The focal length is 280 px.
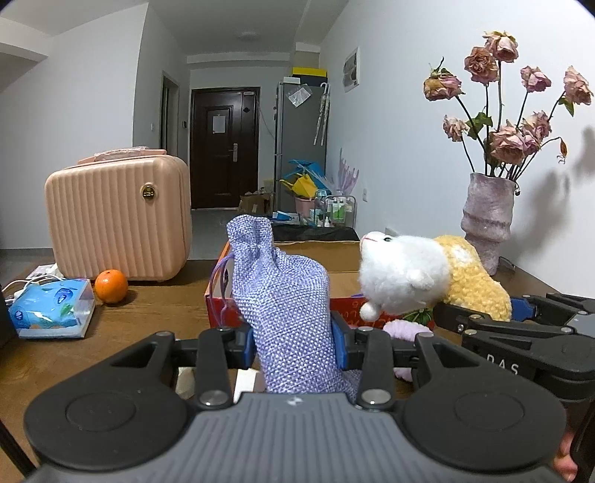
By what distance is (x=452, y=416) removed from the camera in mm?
46

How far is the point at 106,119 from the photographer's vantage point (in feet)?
6.667

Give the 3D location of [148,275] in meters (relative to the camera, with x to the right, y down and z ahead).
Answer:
(-0.276, 0.051, 0.467)

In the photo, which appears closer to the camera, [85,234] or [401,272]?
[401,272]

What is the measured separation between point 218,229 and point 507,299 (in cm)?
358.4

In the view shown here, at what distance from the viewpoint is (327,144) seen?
291.8cm

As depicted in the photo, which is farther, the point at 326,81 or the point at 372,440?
the point at 326,81

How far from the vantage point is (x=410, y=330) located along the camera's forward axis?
0.290 meters

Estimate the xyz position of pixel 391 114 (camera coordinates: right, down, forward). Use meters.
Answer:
(0.558, -0.786, 1.434)

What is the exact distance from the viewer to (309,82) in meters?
2.718

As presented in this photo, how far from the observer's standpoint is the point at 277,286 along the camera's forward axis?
13.0 cm

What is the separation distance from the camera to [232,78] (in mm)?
3946

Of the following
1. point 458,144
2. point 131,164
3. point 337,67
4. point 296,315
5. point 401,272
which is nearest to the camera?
point 296,315

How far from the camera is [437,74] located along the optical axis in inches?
13.63

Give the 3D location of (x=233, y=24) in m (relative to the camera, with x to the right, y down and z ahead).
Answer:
(-0.792, -2.834, 2.595)

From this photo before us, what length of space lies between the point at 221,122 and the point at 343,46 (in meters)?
2.724

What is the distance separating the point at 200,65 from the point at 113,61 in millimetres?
2236

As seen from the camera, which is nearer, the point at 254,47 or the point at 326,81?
the point at 326,81

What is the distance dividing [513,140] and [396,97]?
1.223 m

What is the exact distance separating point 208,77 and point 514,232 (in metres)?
4.782

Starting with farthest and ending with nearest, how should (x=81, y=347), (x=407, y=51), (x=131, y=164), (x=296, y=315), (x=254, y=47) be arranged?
1. (x=254, y=47)
2. (x=407, y=51)
3. (x=131, y=164)
4. (x=81, y=347)
5. (x=296, y=315)

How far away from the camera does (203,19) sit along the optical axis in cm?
235.2

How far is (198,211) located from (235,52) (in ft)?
9.073
